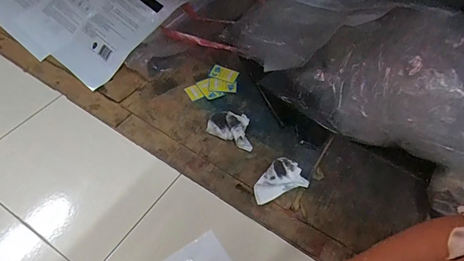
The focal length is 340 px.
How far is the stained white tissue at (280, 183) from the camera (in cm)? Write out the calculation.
Opposite edges: (253, 188), (302, 169)
True size ≈ 9.0 cm
Size in pixels = √((302 − 253)² + (188 − 169)²) = 53 px
Distance = focal length × true size ÷ size in pixels = 340 × 9.0 ÷ 53 = 57.7 cm
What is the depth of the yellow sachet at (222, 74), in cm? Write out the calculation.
Opposite edges: (211, 69), (236, 78)
True size ≈ 5.8 cm
Size in pixels = √((236 − 211)² + (78 − 69)²) = 27 px
Distance = focal length × true size ÷ size in pixels = 340 × 5.8 ÷ 27 = 73.0 cm
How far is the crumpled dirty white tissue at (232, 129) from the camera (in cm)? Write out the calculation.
Opposite edges: (206, 124), (252, 147)
True size ≈ 9.7 cm
Size in pixels = √((252 − 206)² + (147 − 124)²) = 51 px
Distance = focal length × true size ÷ size in pixels = 340 × 9.7 ÷ 51 = 64.7 cm
